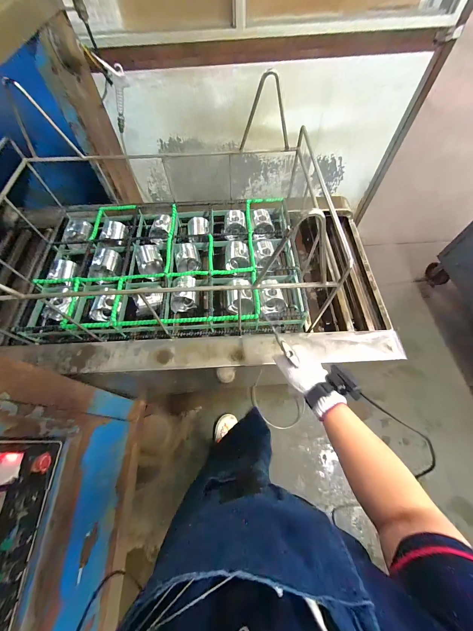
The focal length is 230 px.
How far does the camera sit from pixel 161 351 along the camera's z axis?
2.107 ft

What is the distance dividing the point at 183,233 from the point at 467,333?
182.1 centimetres

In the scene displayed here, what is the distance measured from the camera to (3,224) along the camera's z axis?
2.773 feet

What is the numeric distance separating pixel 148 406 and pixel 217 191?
1238mm

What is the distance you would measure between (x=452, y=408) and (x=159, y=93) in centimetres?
205.1

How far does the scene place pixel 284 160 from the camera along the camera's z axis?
49.63 inches

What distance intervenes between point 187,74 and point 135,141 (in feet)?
1.16

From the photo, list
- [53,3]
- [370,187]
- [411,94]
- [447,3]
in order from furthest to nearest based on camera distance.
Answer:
[370,187], [411,94], [447,3], [53,3]

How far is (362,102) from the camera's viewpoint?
109.5 centimetres

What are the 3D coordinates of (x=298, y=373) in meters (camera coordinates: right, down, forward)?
(0.121, 0.113, 0.460)

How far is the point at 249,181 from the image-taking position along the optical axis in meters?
1.35

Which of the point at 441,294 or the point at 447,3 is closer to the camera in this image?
the point at 447,3

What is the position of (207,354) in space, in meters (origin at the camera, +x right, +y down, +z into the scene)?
(-0.080, 0.109, 0.653)

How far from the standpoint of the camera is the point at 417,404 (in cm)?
126.8

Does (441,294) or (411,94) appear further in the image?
(441,294)

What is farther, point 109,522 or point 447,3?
point 447,3

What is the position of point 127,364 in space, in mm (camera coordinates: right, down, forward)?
(-294, 132, 629)

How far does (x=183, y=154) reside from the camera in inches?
47.44

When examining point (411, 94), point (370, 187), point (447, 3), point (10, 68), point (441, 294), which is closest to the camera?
point (10, 68)

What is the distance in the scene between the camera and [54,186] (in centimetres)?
78.8

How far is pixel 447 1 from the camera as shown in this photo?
0.84m

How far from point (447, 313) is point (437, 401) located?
682mm

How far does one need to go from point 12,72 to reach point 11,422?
0.81 meters
